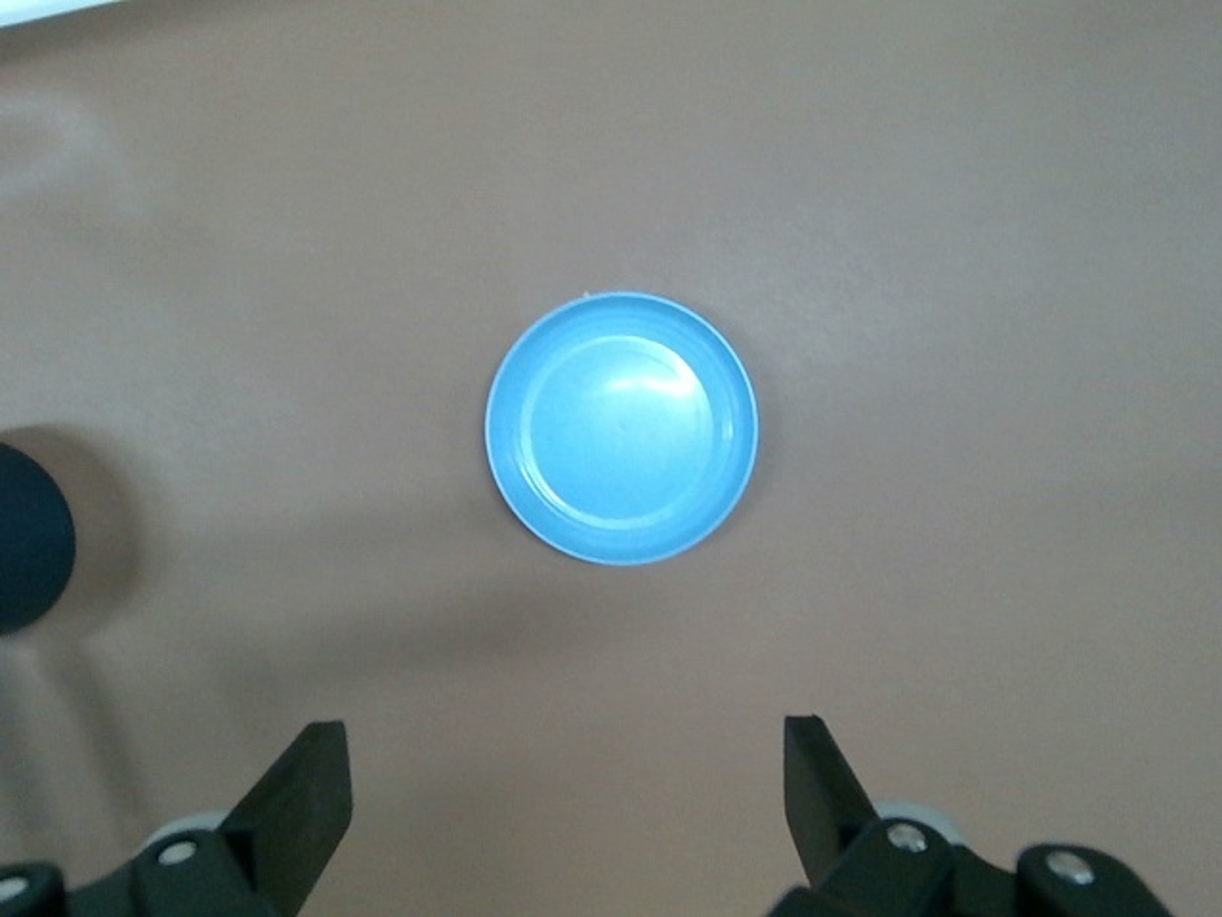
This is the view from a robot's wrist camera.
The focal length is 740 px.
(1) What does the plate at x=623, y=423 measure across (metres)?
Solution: About 0.199 metres.
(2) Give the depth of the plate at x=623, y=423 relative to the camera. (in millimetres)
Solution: Close to 552 millimetres.
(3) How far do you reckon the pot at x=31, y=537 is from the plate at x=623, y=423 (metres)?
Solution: Best guess: 0.436 metres.
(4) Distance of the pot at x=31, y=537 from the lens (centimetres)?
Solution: Somewhere near 52.8 centimetres.
